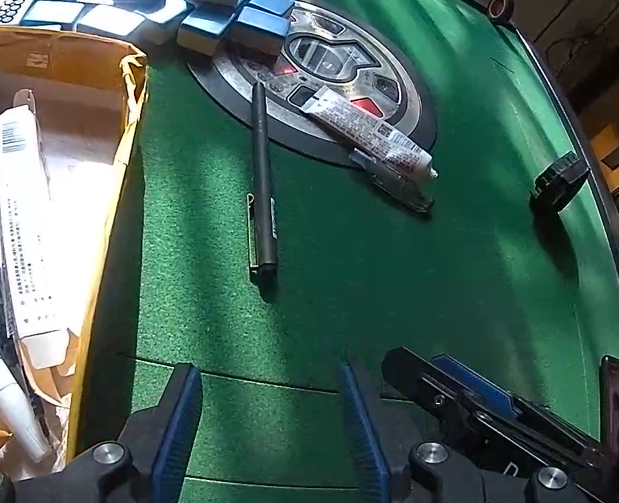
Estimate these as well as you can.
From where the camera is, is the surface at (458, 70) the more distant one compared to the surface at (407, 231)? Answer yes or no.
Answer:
Yes.
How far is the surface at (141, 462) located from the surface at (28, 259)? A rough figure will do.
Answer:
About 100 mm.
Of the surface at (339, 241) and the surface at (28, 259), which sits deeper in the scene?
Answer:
The surface at (339, 241).
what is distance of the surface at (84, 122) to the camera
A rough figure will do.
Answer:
About 200 mm.
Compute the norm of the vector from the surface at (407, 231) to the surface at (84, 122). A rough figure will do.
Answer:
About 211 mm.
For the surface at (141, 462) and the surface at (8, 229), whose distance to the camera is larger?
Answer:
The surface at (8, 229).
